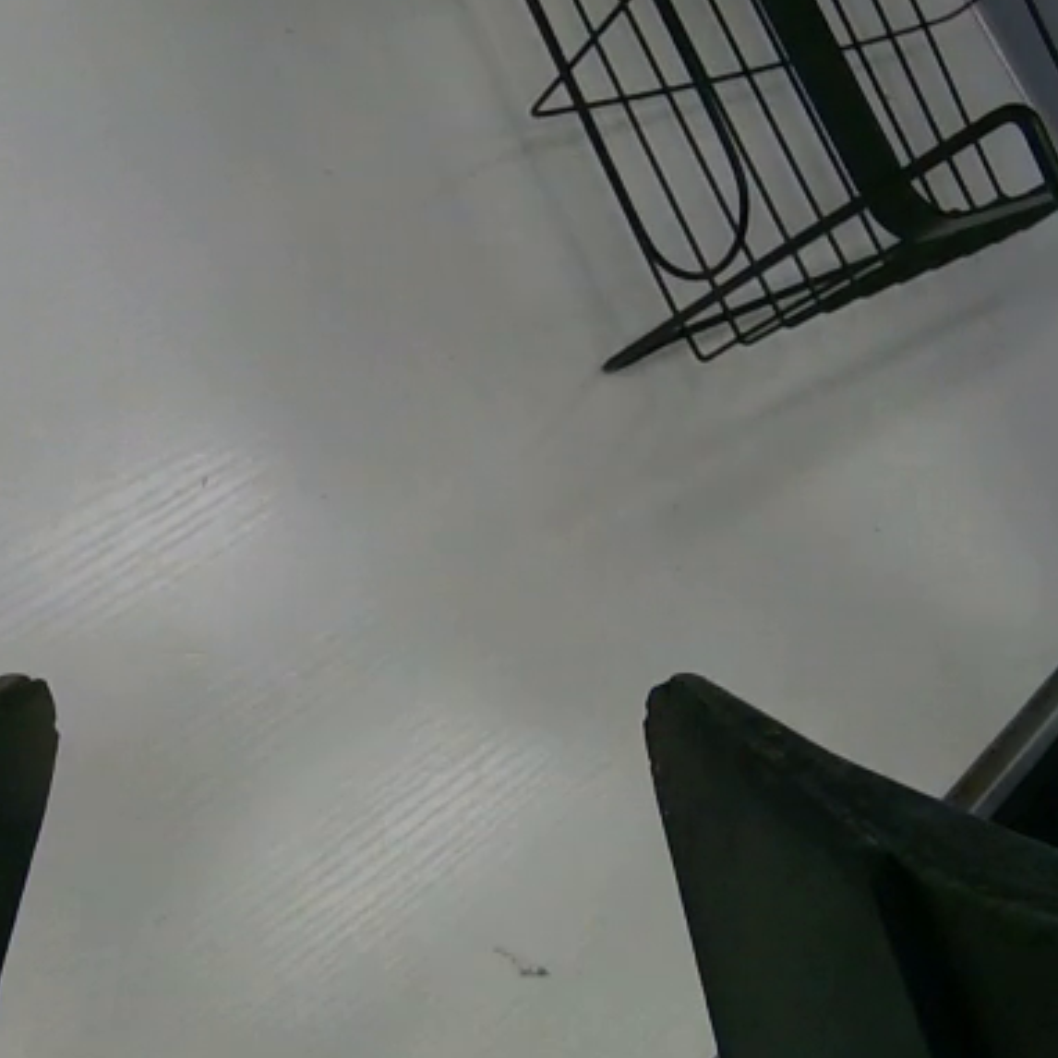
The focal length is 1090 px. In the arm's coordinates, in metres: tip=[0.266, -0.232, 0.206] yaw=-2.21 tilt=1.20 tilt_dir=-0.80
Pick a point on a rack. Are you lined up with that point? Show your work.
Rack: pixel (763, 200)
Where the gripper would land, going straight down: (116, 789)
Error right in the picture ≈ 0.271 m
Error up in the picture ≈ 0.270 m
Picture right, in the arm's axes = (cos(yaw), sin(yaw)) = (cos(-2.21), sin(-2.21)) = (-0.597, -0.803)
Picture up, in the arm's axes = (-sin(yaw), cos(yaw)) = (0.803, -0.597)
Move = error right * picture right + error up * picture up = 0.271 * (-0.597, -0.803) + 0.270 * (0.803, -0.597) = (0.055, -0.379) m
New position = tip + move = (0.266, -0.232) + (0.055, -0.379) = (0.321, -0.611) m
Length of the move = sqrt(0.055^2 + (-0.379)^2) = 0.383 m
Lined up (within 0.02 m)? 0.383 >= 0.02, so no
